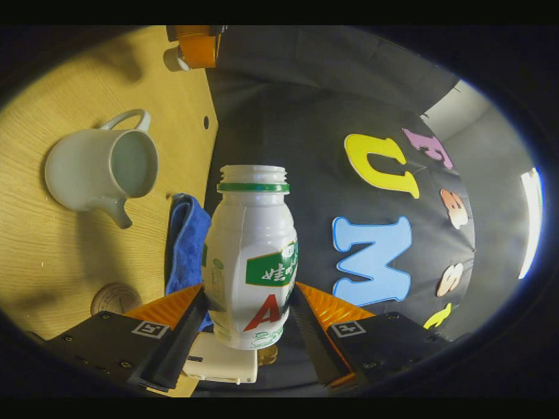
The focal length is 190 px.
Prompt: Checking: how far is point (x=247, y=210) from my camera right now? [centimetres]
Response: approx. 9.3 cm

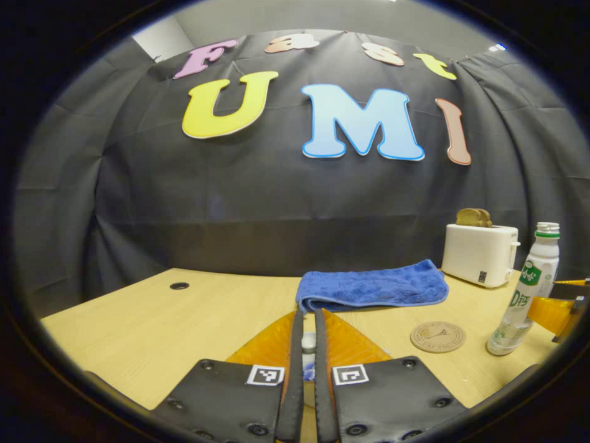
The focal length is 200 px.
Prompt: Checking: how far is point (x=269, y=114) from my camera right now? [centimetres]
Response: approx. 56.9 cm

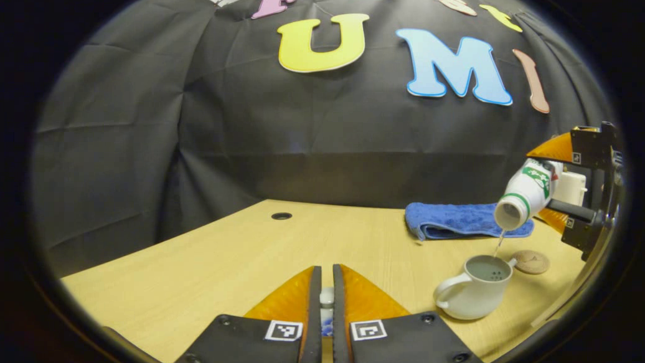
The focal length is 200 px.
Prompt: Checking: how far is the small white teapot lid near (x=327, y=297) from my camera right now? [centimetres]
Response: approx. 9.4 cm

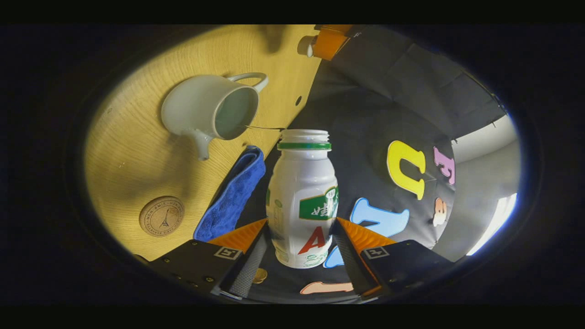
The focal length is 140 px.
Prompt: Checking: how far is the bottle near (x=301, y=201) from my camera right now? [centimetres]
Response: approx. 9.5 cm

